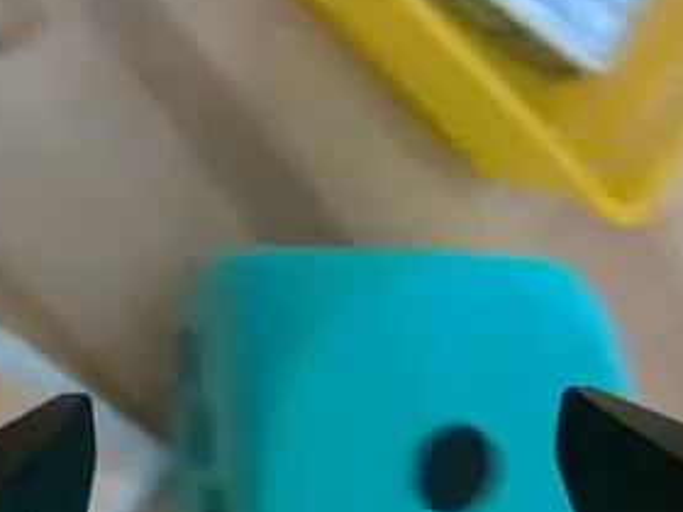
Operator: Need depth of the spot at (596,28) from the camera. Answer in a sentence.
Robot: In camera coordinates, the spot at (596,28) has a depth of 9.0 inches.
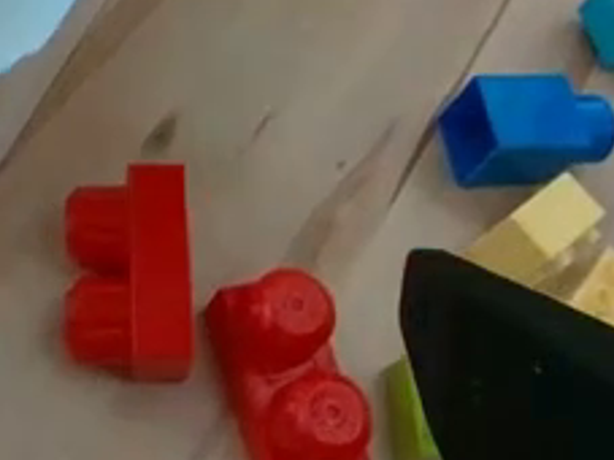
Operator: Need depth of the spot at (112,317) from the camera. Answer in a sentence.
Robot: In camera coordinates, the spot at (112,317) has a depth of 10.3 inches.
